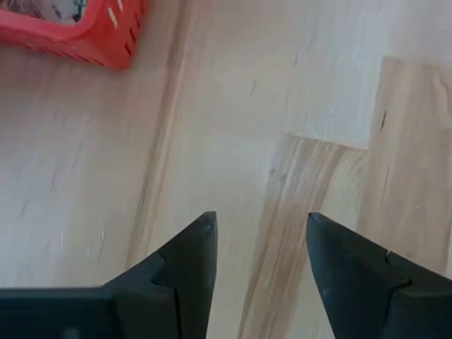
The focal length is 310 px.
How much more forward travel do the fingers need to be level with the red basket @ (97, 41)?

Something like 0.016 m.

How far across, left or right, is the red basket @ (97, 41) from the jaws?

Should be 0.058 m to the left.

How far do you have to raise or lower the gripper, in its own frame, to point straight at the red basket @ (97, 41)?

I'd say 0.062 m up.

